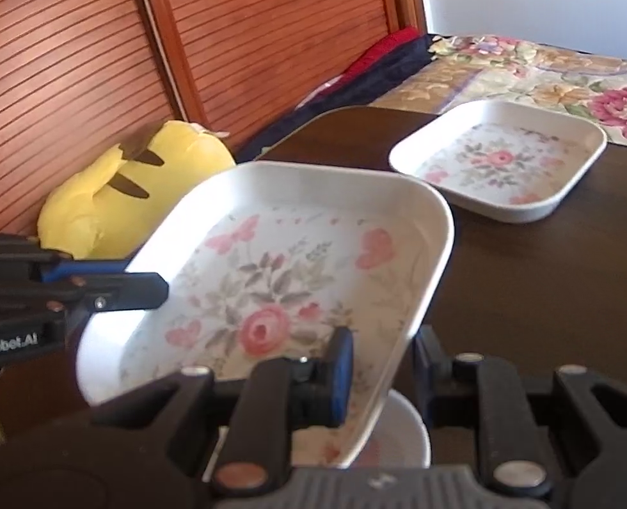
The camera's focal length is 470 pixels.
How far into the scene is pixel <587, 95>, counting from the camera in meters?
Around 0.959 m.

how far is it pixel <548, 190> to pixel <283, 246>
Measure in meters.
Around 0.221 m.

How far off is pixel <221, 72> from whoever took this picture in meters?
Around 0.930 m.

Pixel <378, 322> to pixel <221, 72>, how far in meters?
Around 0.893 m.

